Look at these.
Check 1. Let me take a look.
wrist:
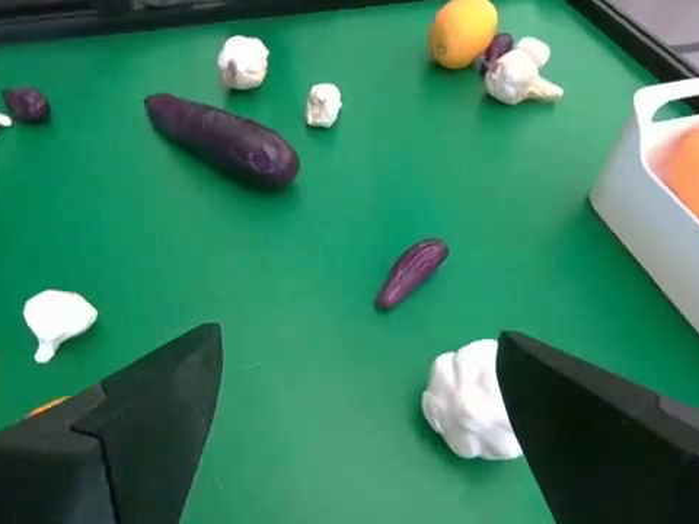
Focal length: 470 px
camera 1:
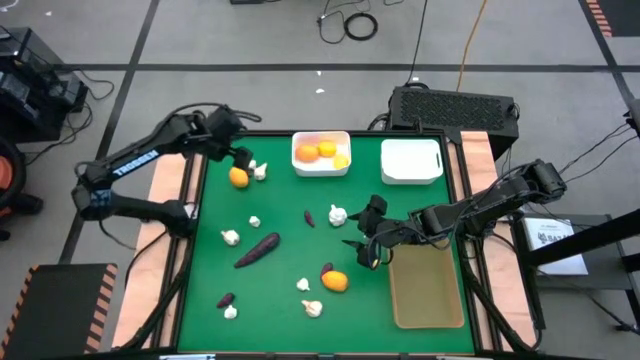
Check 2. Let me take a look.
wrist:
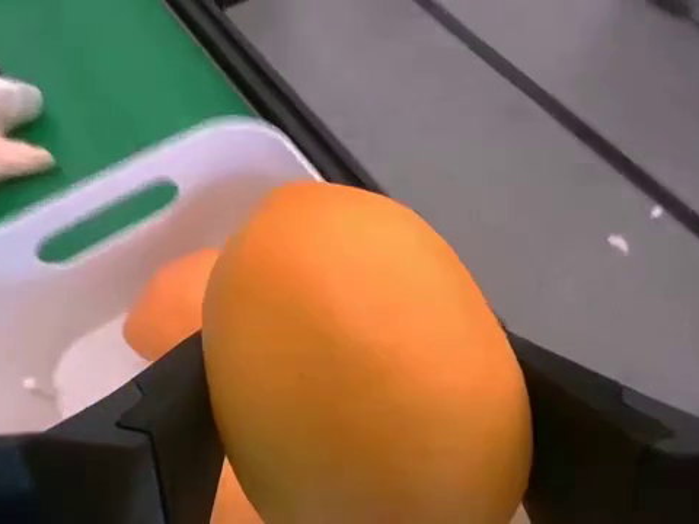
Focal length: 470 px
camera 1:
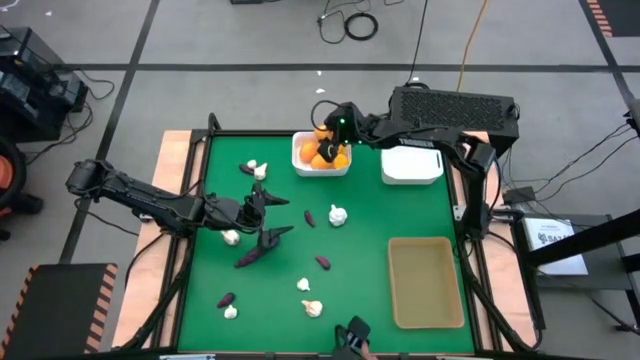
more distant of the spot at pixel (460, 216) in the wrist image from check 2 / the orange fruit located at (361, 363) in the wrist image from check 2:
The spot at pixel (460, 216) in the wrist image from check 2.
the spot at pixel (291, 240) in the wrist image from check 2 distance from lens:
75 mm.
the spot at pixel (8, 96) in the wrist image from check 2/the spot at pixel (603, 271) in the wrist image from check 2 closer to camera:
The spot at pixel (8, 96) in the wrist image from check 2.
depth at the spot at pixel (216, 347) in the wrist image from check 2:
78 mm.
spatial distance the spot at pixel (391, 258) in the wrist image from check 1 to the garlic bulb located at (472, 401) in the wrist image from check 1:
124 mm.
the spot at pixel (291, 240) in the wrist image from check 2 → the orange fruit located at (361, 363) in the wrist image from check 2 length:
22 mm.
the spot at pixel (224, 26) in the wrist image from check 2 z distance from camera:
301 mm.
